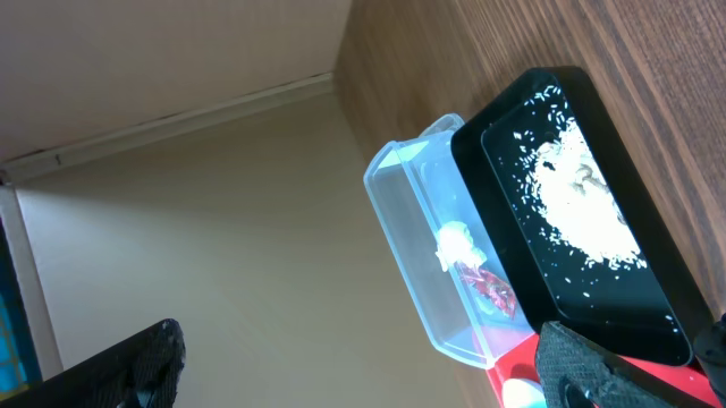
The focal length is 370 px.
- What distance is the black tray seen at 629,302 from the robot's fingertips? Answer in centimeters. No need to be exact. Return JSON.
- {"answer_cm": 37}
